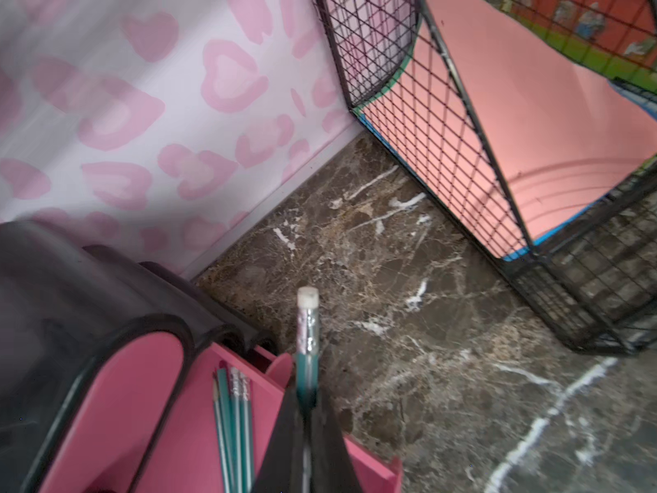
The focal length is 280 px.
Q1. need distance the open pink drawer near [195, 426] to the teal pencil near [308, 354]
[mm] Reply in plain English.
A1. The real-world distance between the open pink drawer near [195, 426] and the teal pencil near [308, 354] is approximately 181mm.

Q2. Which has the larger distance to the camera, the open pink drawer near [195, 426] or the teal pencil near [308, 354]? Reply in plain English.
A2. Seen from the camera, of the open pink drawer near [195, 426] and the teal pencil near [308, 354] the further one is the open pink drawer.

Q3. distance from camera to the spot at pixel [164, 232]? [mm] Reply in plain English.
A3. The camera is separated from the spot at pixel [164, 232] by 320mm.

Q4. Guess how far the spot at pixel [527, 377] is from the lens. [mm] Reply in plain English.
A4. The z-distance from the camera to the spot at pixel [527, 377] is 219mm.

Q5. How far away from the viewer does the spot at pixel [280, 233] sit? [mm] Reply in plain English.
A5. The spot at pixel [280, 233] is at a depth of 330mm.

Q6. What's the distance from my viewpoint to the spot at pixel [174, 375]? [mm] Reply in plain English.
A6. The spot at pixel [174, 375] lies at roughly 165mm from the camera.

Q7. Who is nearer to the camera, the spot at pixel [155, 226] or the spot at pixel [226, 69]? Reply in plain English.
A7. In the comparison between the spot at pixel [155, 226] and the spot at pixel [226, 69], the closer to the camera is the spot at pixel [226, 69].

Q8. Please tell me the depth of the spot at pixel [118, 178] as seen from the camera. [mm] Reply in plain English.
A8. The estimated depth of the spot at pixel [118, 178] from the camera is 250mm.

